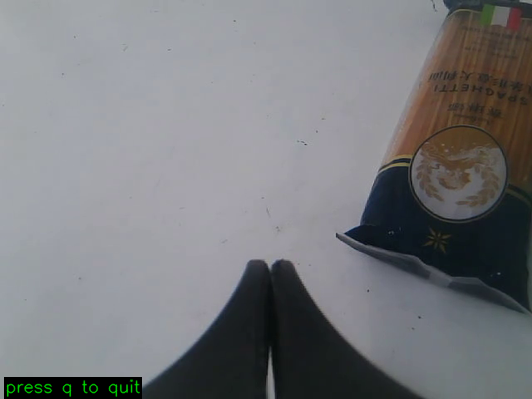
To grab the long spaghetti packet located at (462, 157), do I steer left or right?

right

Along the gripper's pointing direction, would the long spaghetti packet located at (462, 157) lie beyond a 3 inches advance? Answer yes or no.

yes

